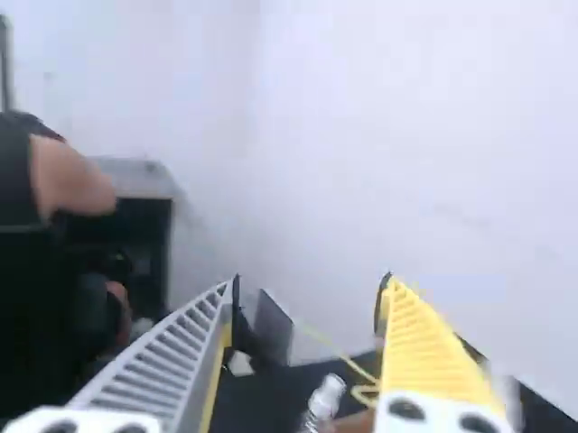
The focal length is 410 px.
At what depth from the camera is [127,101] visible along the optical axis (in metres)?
1.694

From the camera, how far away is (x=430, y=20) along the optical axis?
33.53 inches

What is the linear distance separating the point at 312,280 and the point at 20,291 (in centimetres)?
80.0

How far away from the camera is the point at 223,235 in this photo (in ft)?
5.977

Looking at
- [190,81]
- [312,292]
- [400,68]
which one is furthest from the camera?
[190,81]

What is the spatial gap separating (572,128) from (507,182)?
0.427 feet

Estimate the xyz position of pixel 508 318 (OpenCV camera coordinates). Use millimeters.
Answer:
(409, 191, 736)

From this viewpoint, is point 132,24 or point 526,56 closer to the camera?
point 526,56

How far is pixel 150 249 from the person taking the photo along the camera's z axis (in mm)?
1779

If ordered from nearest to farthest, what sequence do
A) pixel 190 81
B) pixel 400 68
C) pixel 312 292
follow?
pixel 400 68
pixel 312 292
pixel 190 81

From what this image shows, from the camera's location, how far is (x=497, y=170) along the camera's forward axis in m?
0.740

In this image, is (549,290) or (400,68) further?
(400,68)

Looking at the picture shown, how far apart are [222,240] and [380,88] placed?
1.068m

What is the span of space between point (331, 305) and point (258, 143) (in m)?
0.664

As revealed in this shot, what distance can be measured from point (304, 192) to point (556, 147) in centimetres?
72.2

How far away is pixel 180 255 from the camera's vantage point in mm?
1836

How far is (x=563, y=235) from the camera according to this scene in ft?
2.145

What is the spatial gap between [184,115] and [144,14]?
405mm

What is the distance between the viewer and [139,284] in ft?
5.928

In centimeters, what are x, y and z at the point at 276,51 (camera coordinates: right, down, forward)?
(-1.0, -54.3, 139.1)

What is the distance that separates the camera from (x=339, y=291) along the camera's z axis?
114.9 centimetres

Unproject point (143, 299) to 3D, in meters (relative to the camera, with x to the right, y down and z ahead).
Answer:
(-0.605, 0.389, 1.819)

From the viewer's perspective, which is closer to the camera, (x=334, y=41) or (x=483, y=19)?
(x=483, y=19)
